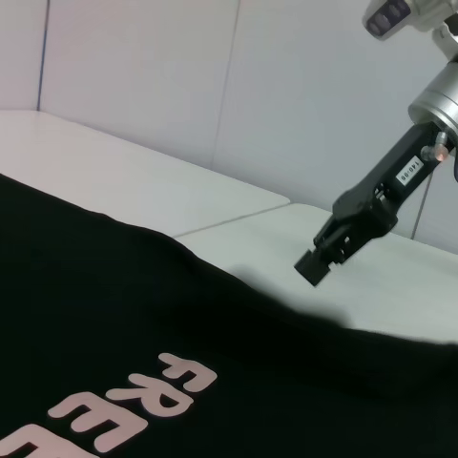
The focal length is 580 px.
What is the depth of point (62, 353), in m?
0.39
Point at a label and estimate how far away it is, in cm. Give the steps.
Location: (414, 166)
Endpoints: (400, 182), (419, 160)
Apparent size = √((419 − 400)² + (182 − 160)²) = 29 px
Physical size ≈ 2.2 cm
Distance from the camera = focal length × physical size ÷ apparent size = 580 × 2.2 ÷ 29 = 44.0 cm
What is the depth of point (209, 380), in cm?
39.8
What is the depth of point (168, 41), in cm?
96.0
